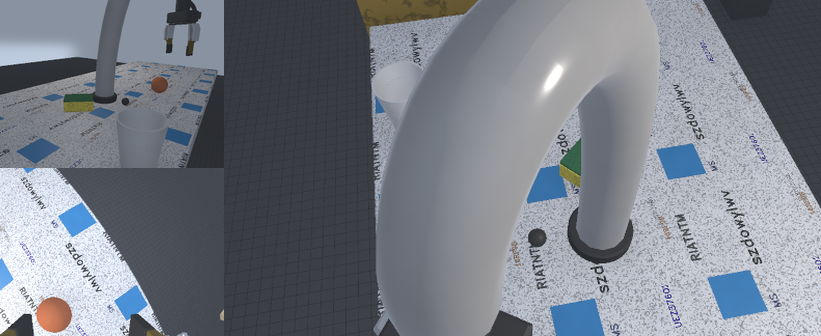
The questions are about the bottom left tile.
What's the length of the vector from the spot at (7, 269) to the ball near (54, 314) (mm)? ~153 millimeters
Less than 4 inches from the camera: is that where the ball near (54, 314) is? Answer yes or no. No
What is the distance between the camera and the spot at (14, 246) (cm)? ~24.8 centimeters
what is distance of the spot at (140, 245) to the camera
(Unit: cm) ~102.0 centimeters
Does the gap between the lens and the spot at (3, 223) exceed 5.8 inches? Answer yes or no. Yes
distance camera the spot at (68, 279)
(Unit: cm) ~26.6 centimeters
